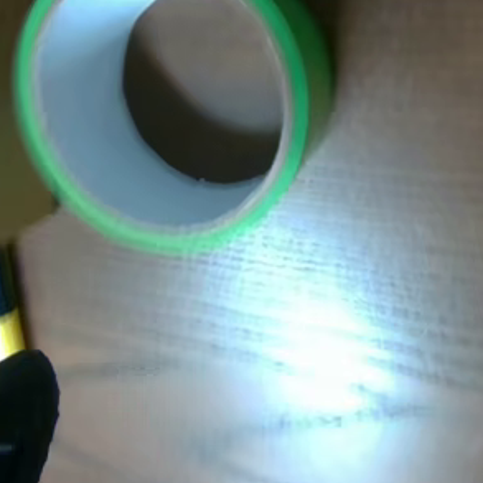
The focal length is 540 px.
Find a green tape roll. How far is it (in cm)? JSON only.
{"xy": [170, 213], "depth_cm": 17.9}
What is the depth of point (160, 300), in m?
0.23
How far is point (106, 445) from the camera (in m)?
0.26
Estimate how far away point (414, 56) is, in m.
0.18
